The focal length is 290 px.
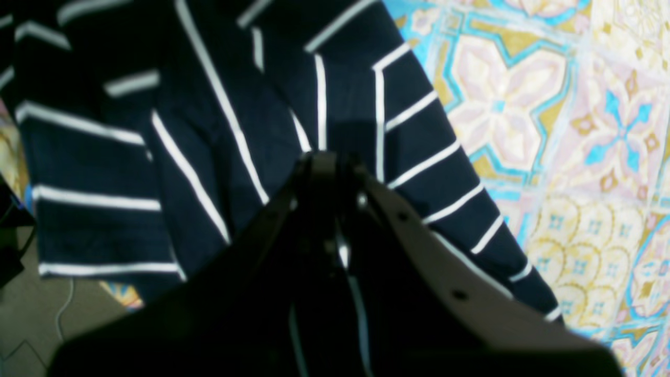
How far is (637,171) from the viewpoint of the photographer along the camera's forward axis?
18.2 centimetres

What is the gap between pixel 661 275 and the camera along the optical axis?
0.20 meters

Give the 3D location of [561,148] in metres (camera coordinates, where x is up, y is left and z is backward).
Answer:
(0.024, -0.134, -0.169)

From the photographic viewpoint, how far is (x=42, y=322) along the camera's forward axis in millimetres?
838

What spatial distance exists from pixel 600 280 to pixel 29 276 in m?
1.25

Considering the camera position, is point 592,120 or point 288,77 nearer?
point 288,77

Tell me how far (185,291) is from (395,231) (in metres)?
0.05

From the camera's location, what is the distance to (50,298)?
2.728 ft

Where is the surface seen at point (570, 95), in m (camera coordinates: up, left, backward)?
(0.054, -0.136, -0.165)

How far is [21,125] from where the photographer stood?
0.11 metres

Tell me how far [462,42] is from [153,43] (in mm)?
147

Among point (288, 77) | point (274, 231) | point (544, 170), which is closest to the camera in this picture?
point (274, 231)

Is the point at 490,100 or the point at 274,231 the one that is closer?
the point at 274,231

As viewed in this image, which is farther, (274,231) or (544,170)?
(544,170)

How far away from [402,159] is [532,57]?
93 millimetres

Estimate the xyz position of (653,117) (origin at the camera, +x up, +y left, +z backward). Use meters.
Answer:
(0.046, -0.201, -0.178)

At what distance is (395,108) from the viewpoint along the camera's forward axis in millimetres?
145

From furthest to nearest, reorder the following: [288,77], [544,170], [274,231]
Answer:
[544,170] → [288,77] → [274,231]

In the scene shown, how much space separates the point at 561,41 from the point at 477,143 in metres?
0.07

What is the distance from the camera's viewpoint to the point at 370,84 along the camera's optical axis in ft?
0.45

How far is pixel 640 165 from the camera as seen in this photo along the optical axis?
182 mm

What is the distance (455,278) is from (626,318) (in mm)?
241

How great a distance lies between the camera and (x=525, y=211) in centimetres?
17.2
